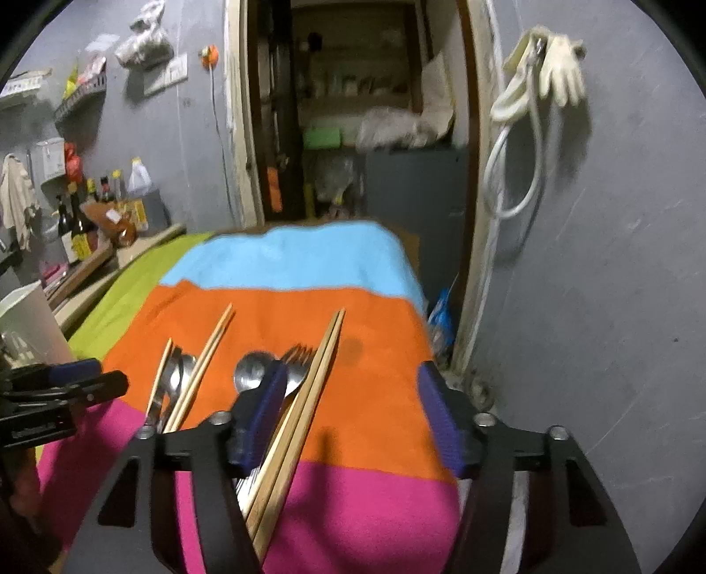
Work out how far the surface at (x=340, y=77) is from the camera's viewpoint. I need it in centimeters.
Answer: 146.6 cm
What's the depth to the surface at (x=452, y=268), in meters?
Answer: 1.220 m
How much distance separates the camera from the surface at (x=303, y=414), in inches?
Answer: 6.7 in
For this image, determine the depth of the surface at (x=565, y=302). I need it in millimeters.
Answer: 527 mm
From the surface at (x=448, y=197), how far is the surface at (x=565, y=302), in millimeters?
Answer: 702 mm
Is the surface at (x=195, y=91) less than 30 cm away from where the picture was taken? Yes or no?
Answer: no
